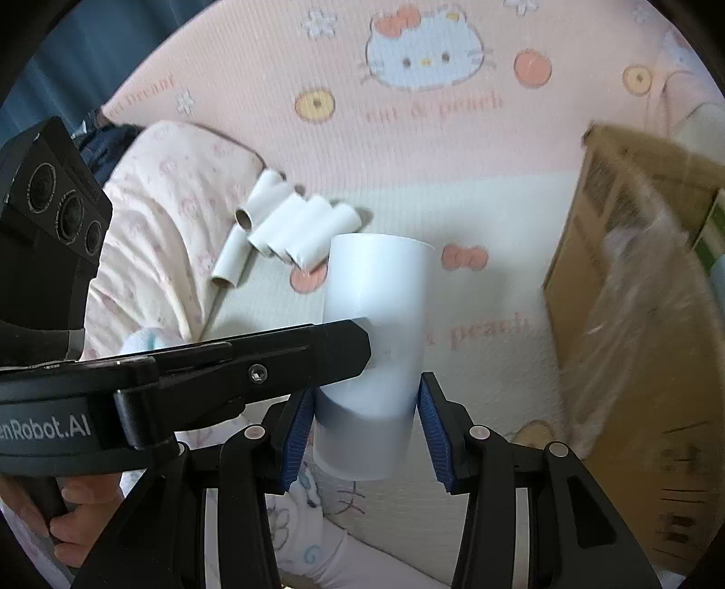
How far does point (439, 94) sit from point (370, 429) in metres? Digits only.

0.439

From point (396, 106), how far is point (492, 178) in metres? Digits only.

0.181

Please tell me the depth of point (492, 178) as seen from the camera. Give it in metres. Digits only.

0.349

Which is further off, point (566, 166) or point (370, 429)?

point (566, 166)

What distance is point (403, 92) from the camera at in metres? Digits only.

0.329

